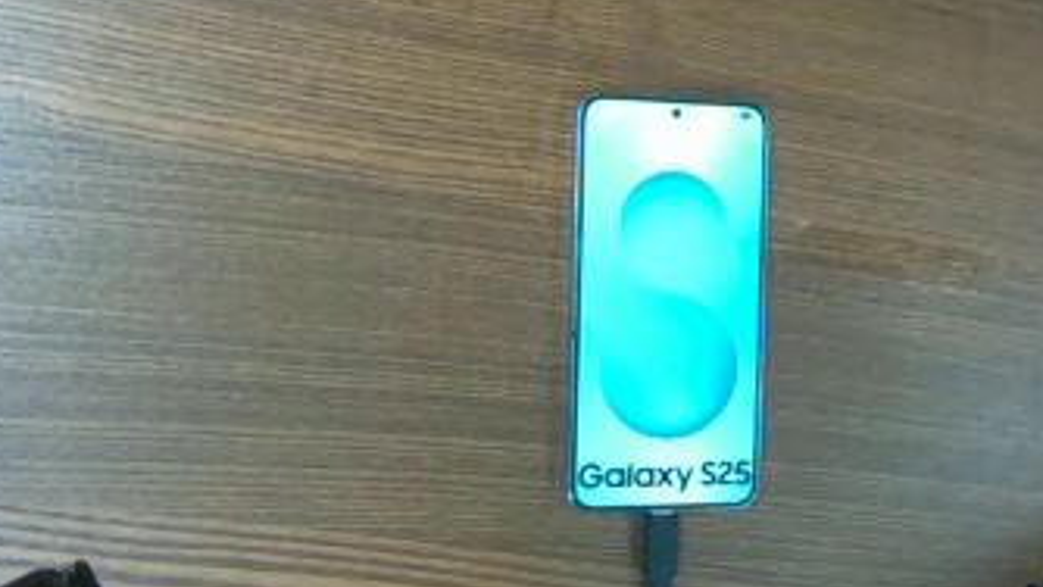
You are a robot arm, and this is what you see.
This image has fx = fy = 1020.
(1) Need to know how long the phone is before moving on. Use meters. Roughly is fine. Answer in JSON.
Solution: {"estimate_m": 0.14}
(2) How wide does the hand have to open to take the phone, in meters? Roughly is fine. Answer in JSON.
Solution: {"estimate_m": 0.07}
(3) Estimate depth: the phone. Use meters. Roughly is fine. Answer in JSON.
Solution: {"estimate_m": 0.36}
